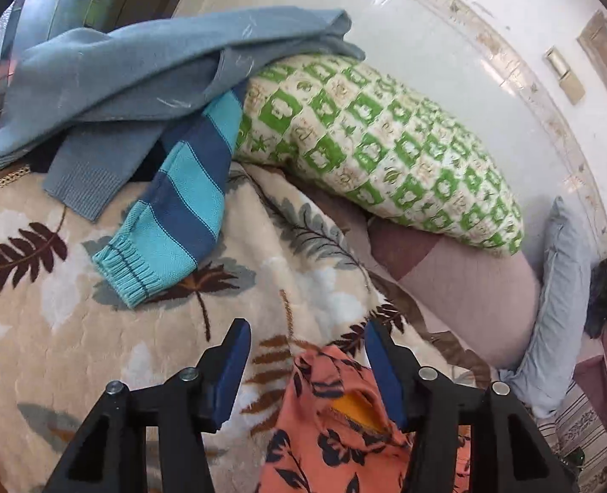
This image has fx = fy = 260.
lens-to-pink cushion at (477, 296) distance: 441 mm.
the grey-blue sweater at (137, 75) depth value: 154 mm.
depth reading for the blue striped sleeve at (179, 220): 227 mm.
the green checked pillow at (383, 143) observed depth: 296 mm.
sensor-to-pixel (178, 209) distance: 228 mm.
